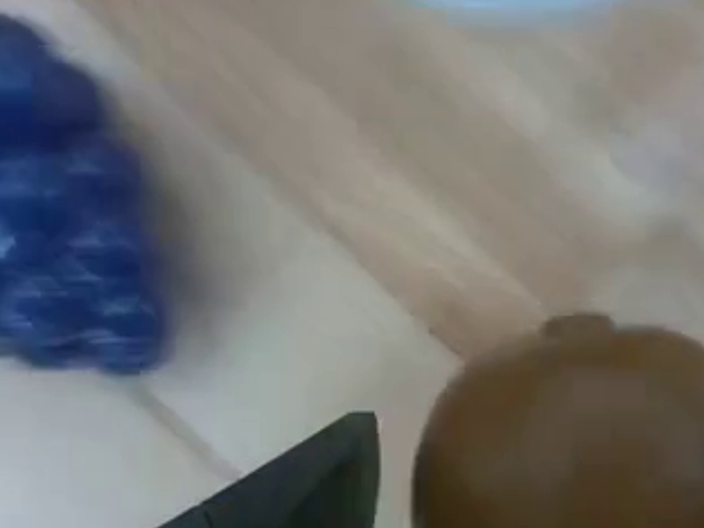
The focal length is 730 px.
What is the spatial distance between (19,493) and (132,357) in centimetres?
5.2

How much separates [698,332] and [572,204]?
3.1cm

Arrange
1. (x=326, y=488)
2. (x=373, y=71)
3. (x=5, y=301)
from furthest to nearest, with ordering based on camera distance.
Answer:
(x=373, y=71) → (x=5, y=301) → (x=326, y=488)

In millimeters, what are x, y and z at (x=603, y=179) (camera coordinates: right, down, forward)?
(44, -15, 123)

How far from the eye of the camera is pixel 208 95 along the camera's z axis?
0.472 feet

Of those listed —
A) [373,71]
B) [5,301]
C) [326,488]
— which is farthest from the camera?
[373,71]

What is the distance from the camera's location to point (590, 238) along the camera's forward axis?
0.406 ft

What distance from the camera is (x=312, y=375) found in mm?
138

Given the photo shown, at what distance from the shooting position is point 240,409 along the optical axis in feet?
0.465

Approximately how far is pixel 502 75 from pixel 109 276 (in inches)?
2.81

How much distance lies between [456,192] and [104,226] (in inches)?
2.20

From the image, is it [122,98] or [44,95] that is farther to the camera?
[122,98]

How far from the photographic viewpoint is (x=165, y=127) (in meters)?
0.146

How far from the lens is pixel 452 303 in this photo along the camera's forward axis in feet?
0.428

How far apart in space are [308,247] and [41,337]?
4.5cm

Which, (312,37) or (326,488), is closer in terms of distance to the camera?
(326,488)

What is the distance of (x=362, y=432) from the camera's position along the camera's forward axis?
0.098m

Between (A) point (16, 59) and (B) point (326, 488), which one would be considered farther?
(A) point (16, 59)

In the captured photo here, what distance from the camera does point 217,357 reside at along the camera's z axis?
14.3cm

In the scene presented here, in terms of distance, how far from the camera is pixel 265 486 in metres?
0.081

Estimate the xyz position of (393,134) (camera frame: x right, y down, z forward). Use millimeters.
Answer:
(8, -23, 134)

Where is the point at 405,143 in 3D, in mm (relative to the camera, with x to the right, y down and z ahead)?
(10, -21, 133)

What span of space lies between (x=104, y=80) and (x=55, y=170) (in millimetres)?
43
